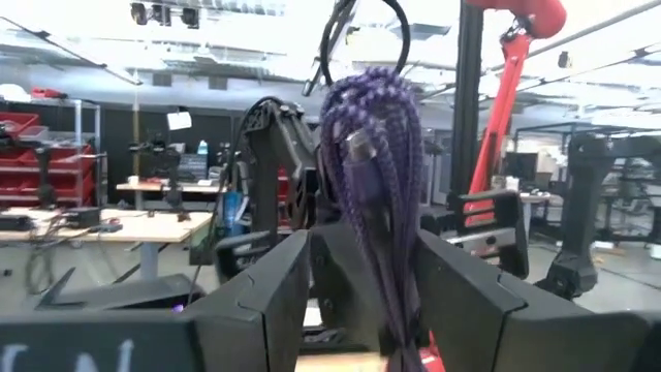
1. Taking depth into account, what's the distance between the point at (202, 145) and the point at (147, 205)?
Close to 104.9 cm.
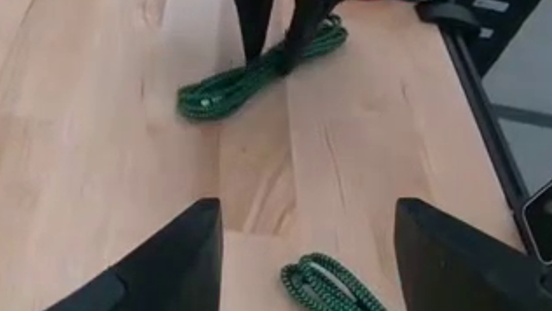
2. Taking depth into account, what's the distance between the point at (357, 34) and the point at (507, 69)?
Close to 191.4 cm.
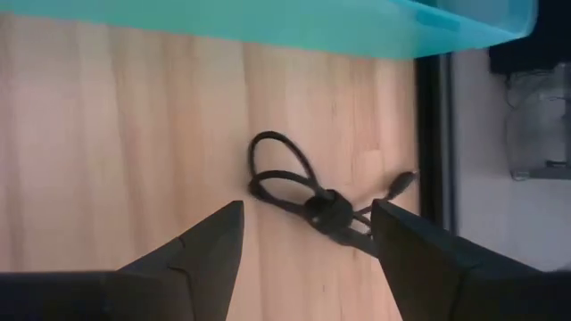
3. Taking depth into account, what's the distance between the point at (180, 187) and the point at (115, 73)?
Close to 5.4 cm.
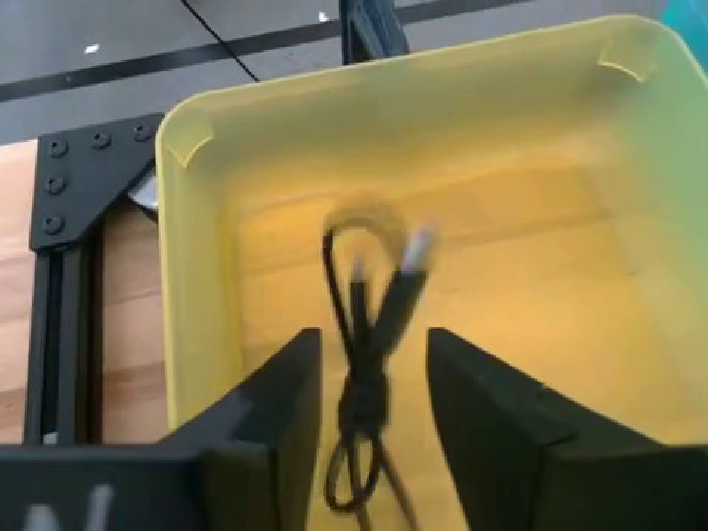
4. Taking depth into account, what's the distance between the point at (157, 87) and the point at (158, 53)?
Close to 13.3 cm.
